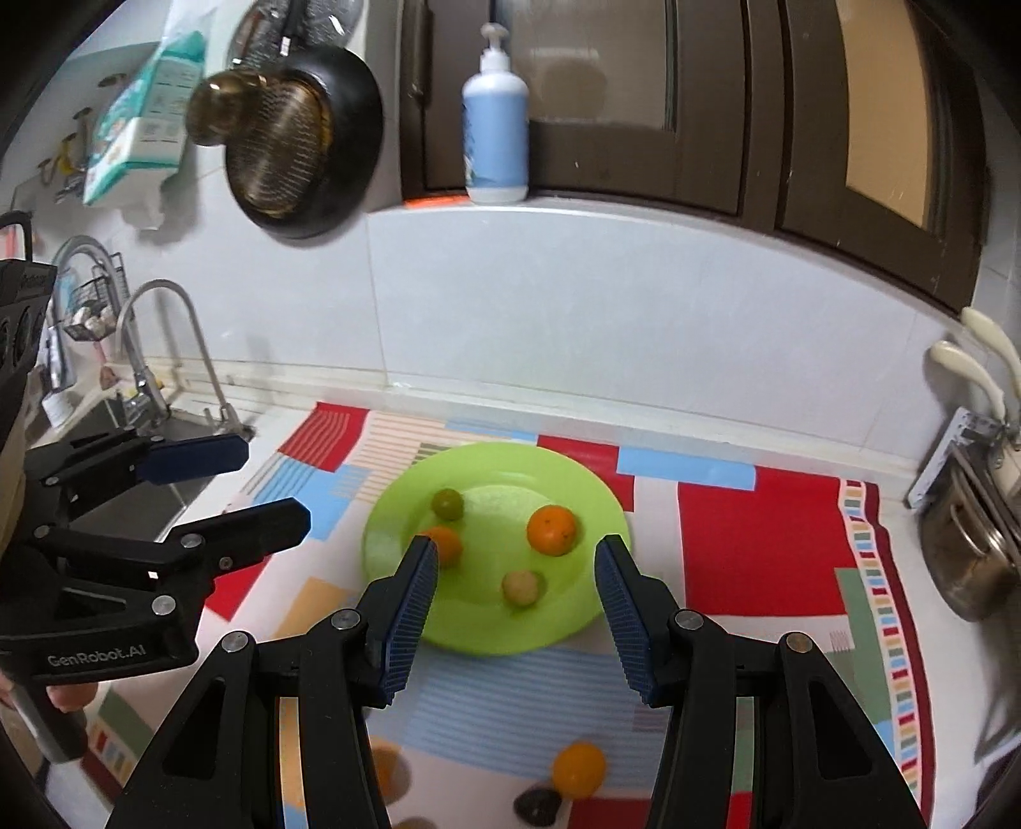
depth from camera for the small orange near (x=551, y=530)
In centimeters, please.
29.0 cm.
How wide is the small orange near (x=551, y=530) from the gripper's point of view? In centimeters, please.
3.8 cm.
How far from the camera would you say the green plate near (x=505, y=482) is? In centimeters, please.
36.8 cm.
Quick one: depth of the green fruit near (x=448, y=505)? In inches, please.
12.8 in.
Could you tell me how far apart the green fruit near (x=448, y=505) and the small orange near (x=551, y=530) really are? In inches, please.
3.6 in.
